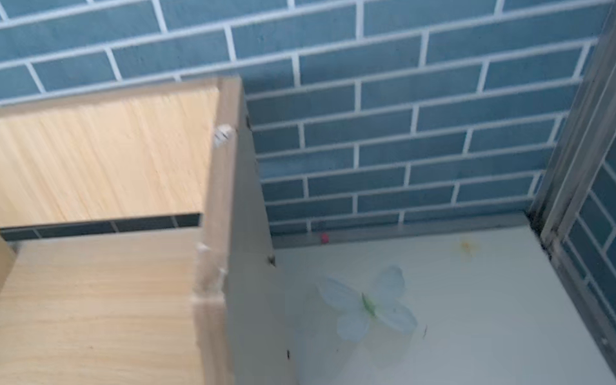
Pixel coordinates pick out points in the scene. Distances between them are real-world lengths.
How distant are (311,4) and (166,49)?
149 mm

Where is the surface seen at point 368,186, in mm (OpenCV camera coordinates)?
(72, -9, 602)

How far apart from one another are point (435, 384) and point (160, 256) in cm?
34.0

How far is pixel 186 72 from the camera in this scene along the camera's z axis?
0.445m

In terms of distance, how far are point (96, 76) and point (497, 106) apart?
0.445 meters

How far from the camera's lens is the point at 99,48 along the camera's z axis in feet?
1.334

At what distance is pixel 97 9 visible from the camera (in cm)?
38.1

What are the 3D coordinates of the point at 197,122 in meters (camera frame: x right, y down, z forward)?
(-0.062, -0.036, 0.233)

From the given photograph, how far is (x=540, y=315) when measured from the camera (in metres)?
0.552

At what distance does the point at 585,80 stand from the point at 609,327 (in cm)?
26.8

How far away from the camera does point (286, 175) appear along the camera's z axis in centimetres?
56.8

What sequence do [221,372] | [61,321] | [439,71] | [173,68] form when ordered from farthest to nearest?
[439,71] > [173,68] > [61,321] > [221,372]

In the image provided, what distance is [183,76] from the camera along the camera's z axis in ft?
1.470

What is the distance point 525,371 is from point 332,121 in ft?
1.011

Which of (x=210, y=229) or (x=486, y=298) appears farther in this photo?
(x=486, y=298)

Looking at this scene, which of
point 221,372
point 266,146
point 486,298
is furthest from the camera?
point 486,298

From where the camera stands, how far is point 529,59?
506mm

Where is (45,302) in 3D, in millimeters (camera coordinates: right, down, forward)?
(-176, 70, 263)

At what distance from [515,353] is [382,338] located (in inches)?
5.07

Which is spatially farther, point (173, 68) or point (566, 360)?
point (566, 360)

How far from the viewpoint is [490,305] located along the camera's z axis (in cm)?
55.9

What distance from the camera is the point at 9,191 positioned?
0.813ft

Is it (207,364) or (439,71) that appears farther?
(439,71)
